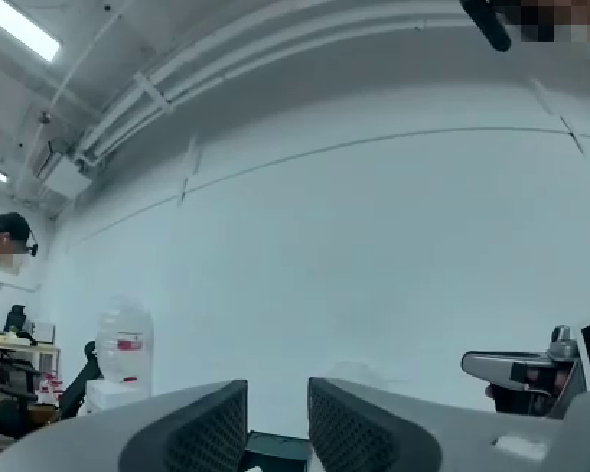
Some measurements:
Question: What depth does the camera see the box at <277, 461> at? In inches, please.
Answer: 19.2

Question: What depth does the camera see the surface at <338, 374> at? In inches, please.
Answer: 27.9

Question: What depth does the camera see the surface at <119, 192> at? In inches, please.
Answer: 83.5

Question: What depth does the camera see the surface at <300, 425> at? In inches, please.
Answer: 26.0

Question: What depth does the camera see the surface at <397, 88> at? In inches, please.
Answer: 48.4

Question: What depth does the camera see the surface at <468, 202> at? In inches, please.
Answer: 31.5

